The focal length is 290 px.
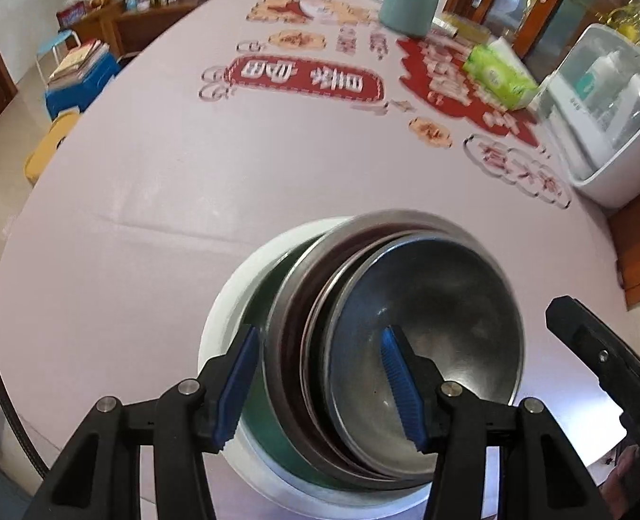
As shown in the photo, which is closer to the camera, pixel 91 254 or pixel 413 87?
pixel 91 254

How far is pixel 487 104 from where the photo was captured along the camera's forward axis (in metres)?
0.384

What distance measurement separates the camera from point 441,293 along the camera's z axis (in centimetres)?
13.6

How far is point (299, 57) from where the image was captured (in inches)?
13.70

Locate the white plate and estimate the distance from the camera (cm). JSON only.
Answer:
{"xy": [233, 298], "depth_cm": 18.7}

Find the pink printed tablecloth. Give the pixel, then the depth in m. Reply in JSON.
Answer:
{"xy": [176, 184], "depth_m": 0.238}

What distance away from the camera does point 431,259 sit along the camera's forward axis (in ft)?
0.428

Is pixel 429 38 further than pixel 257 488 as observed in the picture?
Yes

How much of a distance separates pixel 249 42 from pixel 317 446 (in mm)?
502

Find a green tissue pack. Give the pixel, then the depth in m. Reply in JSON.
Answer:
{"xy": [499, 70], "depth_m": 0.366}

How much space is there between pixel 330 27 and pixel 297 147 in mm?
348

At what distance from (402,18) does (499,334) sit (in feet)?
1.944

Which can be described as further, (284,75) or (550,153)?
(550,153)

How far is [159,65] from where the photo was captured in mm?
315

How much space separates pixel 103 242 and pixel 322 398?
229 mm

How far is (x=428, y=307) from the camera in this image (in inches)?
5.41

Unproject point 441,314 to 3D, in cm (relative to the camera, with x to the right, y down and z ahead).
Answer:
(6.2, 2.8, 13.8)

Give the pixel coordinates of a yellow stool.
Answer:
[49,146]

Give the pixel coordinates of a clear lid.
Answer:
(617, 127)

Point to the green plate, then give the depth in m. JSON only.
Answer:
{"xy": [266, 430], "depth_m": 0.143}

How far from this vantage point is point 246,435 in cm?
15.1

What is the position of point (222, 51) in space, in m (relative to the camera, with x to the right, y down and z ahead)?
(-0.146, -0.313, 0.338)

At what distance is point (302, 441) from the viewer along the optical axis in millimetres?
110
